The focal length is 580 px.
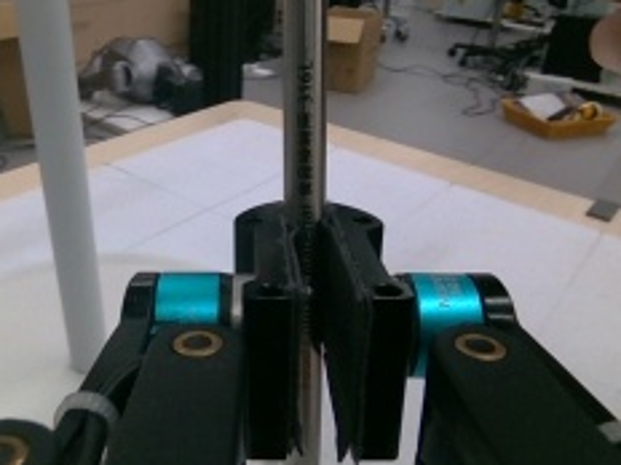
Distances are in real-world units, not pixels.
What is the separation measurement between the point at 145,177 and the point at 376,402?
1.517 ft

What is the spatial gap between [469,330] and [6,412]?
24.9 centimetres

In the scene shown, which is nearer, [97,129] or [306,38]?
[306,38]

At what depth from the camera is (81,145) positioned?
228mm

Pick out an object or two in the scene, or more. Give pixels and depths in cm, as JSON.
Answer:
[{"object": "thin metal shaft", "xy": [301, 65], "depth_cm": 9.4}]

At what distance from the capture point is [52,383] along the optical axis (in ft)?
0.89

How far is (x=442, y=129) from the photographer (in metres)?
2.86

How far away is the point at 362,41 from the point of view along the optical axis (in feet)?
10.35

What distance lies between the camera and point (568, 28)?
136.42 inches

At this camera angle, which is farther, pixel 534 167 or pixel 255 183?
pixel 534 167

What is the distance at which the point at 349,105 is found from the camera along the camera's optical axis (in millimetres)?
3072

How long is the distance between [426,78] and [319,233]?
3.74m

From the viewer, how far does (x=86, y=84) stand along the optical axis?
2527mm

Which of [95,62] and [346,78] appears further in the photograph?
[346,78]

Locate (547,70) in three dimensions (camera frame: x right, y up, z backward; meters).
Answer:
(1.374, 0.952, -3.558)

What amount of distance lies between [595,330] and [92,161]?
1.406ft

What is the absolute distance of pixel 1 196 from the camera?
1.529ft

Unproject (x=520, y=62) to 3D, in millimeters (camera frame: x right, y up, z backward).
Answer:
(1305, 1071, -3797)
